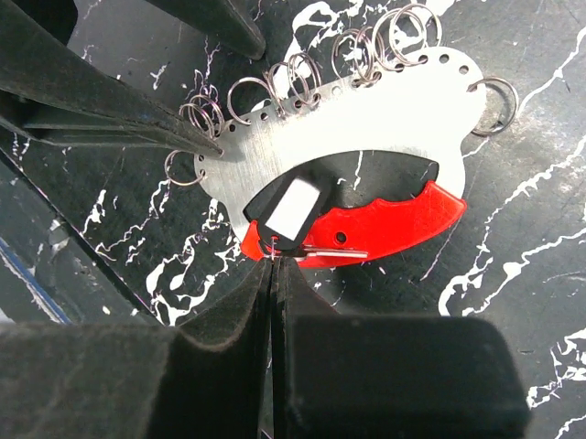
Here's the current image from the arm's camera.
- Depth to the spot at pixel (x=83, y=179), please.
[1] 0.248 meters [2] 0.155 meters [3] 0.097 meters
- 1
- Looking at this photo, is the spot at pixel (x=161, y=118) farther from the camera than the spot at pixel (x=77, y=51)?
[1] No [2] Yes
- 1
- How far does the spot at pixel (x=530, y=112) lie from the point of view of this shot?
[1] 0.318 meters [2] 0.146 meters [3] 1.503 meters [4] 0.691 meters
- 2
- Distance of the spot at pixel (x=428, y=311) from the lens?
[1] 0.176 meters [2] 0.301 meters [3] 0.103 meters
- 1
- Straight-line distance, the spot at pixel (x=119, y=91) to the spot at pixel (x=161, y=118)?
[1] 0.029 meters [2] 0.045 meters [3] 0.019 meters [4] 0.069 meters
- 3
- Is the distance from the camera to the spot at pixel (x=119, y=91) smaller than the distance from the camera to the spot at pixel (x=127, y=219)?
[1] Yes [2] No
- 1
